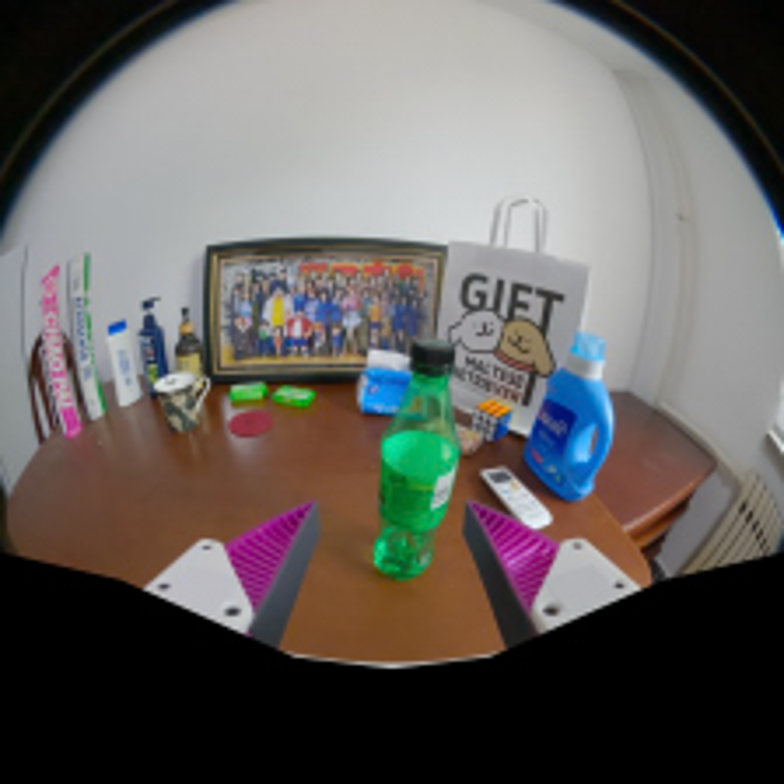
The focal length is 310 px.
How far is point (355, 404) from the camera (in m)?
0.655
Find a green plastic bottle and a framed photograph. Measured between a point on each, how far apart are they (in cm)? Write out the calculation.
Green plastic bottle: at (421, 446), depth ≈ 21.7 cm
Framed photograph: at (274, 309), depth ≈ 68.0 cm
Offset across the image ≈ 38.3 cm
Depth offset = 68.0 − 21.7 = 46.3 cm
Total distance = √(offset across the image² + depth offset²) = √(38.3² + 46.3²) = 60.1 cm
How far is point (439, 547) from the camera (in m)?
0.328
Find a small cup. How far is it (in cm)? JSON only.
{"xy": [180, 397], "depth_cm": 46.0}
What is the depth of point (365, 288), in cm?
71.0
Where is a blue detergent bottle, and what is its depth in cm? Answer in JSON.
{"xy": [568, 439], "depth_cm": 39.4}
